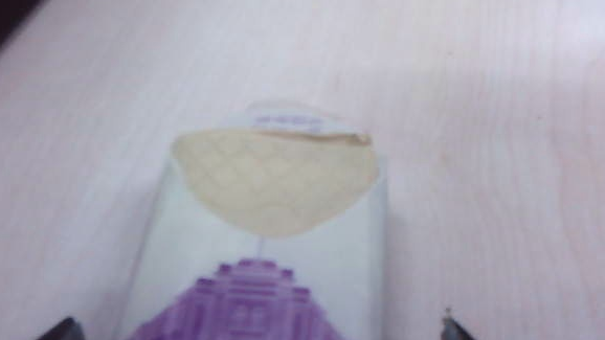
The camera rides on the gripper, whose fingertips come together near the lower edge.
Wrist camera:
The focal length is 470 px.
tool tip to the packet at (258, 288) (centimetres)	1.1
